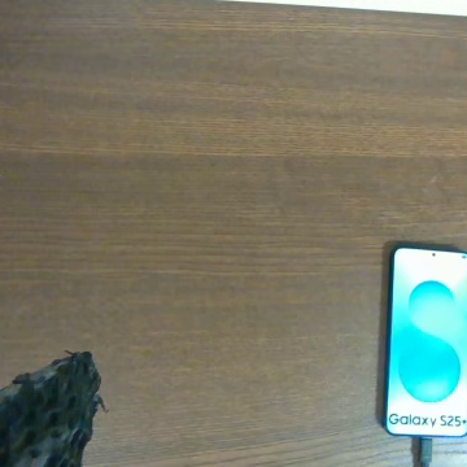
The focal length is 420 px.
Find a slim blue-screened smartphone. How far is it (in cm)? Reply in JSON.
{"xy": [431, 273], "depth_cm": 37.1}
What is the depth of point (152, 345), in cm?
33.9
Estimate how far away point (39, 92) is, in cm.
35.6
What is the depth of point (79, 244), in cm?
34.3
